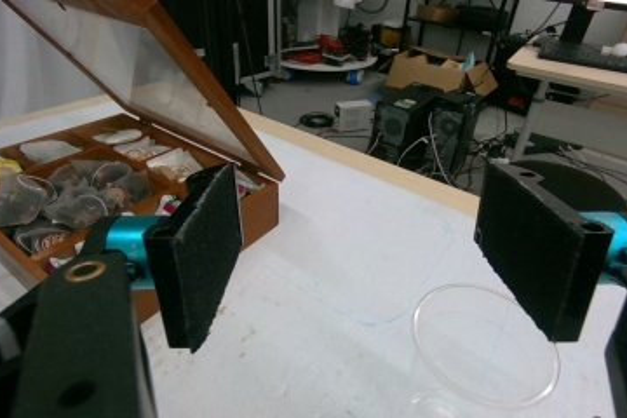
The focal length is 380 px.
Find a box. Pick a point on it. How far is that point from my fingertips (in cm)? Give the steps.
Where the fingertips would meet: pixel (358, 230), depth ≈ 11.2 cm
Box: pixel (422, 65), depth ≈ 244.3 cm
Forward = object depth - fingertip depth = 244.3 - 11.2 = 233.1 cm
Right of the fingertips ≈ 59.5 cm
Down from the fingertips ≈ -93.1 cm
Straight-line distance = √(forward² + right² + down²) = √(233.1² + 59.5² + (-93.1)²) = 258.0 cm
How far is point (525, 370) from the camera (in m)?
0.222
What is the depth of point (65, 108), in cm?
62.9
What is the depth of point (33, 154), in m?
0.383
